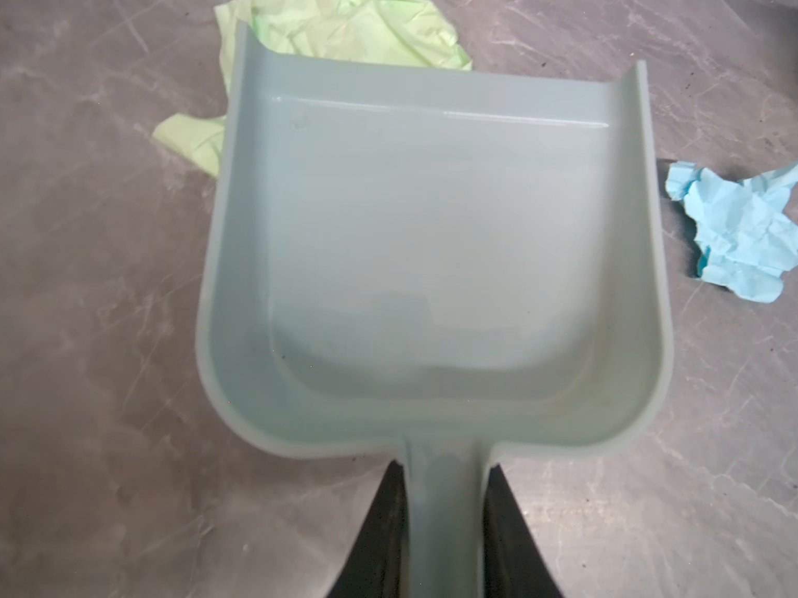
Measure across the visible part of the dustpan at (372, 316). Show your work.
Real span ≈ 12.0 cm
Edge pixels: (199, 301), (671, 343)
Span in the image = √((671 − 199)² + (343 − 301)²) = 474 px
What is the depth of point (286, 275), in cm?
10.7
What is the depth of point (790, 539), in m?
0.176
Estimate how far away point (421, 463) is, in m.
0.079
